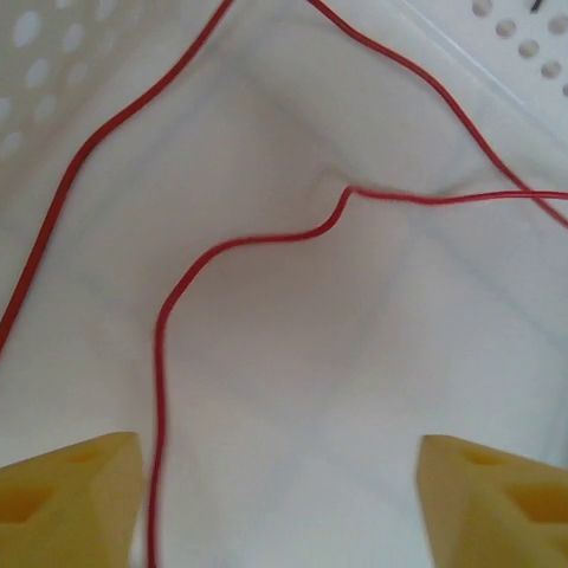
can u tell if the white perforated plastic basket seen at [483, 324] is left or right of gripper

right

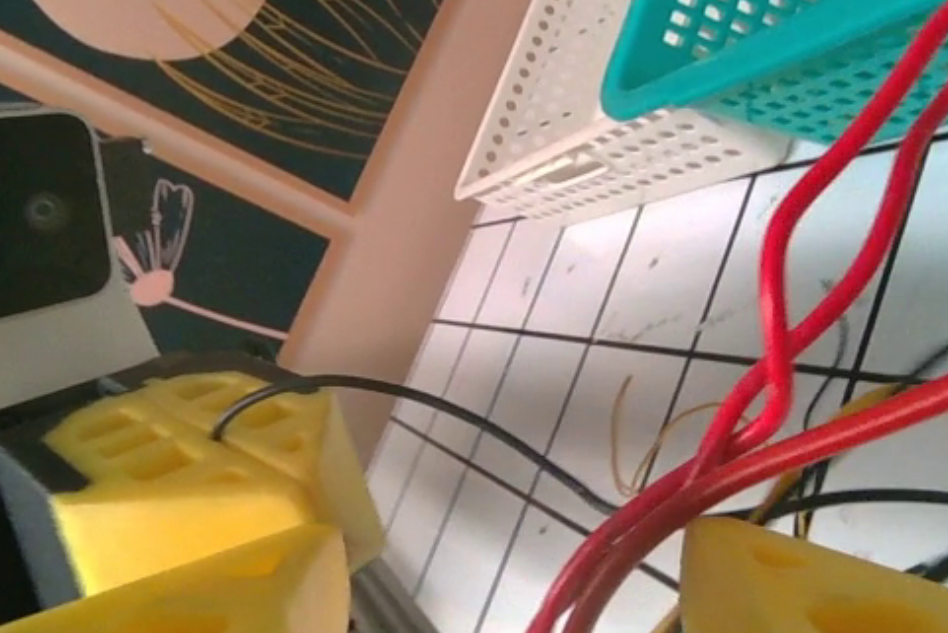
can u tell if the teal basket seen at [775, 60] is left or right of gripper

right

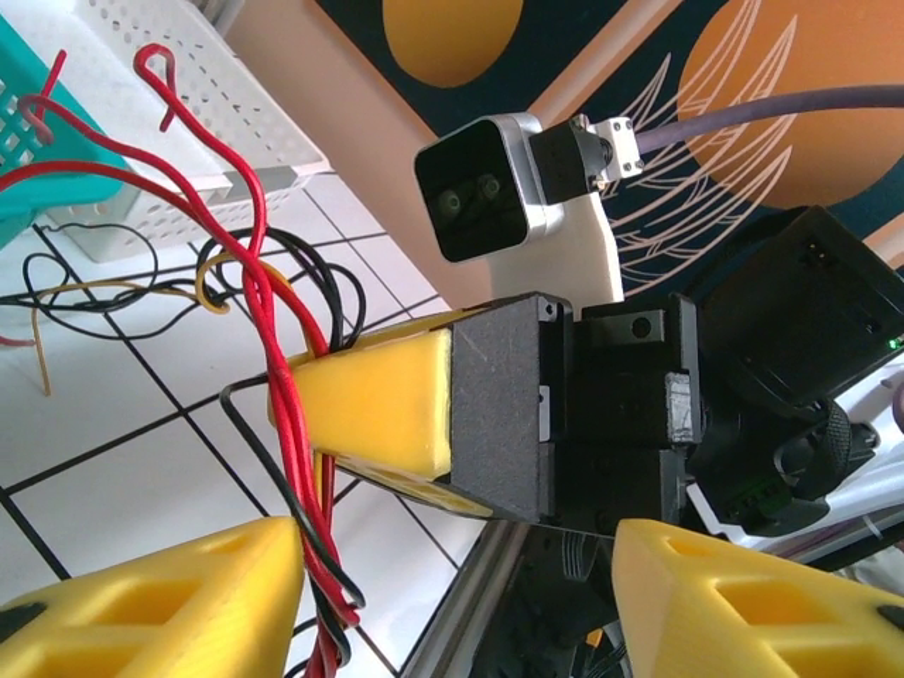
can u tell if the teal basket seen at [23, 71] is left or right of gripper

left

